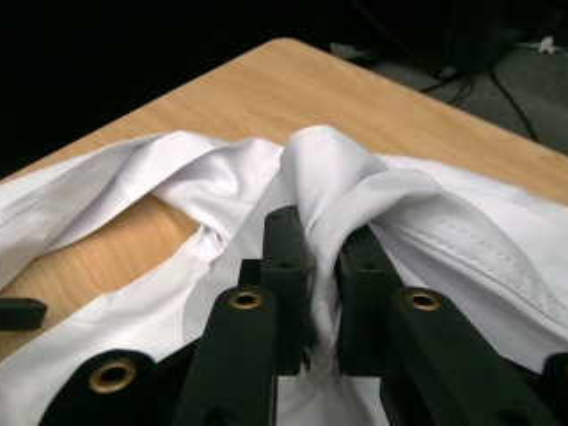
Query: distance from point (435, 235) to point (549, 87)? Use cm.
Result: 160.8 centimetres
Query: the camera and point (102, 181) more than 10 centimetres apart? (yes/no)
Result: Yes
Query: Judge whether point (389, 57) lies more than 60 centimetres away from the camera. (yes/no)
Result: Yes
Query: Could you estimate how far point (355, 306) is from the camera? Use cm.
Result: 7.6 centimetres
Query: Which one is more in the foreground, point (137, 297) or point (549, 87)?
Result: Point (137, 297)
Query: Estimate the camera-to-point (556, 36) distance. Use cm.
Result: 155.7 centimetres
